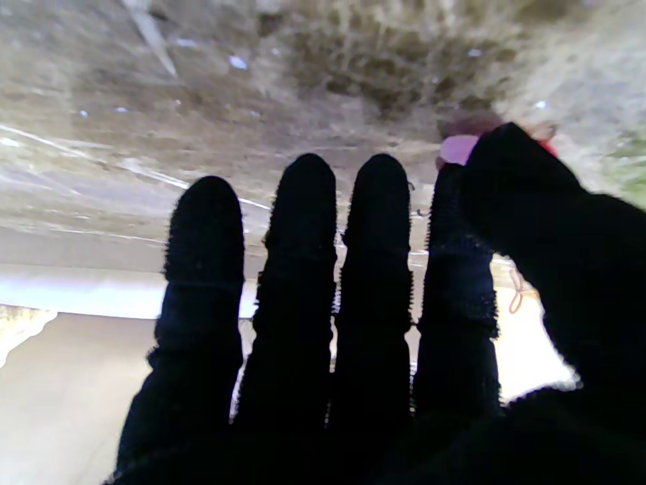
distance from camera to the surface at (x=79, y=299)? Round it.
43 cm, roughly.
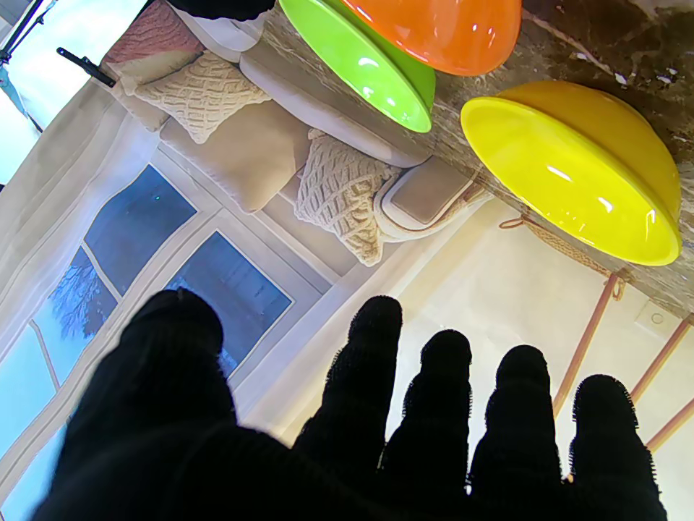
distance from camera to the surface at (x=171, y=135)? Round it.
85 cm, roughly.
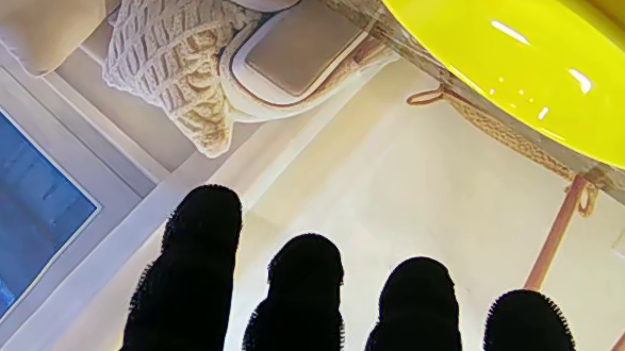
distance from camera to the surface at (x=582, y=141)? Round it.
28 cm, roughly.
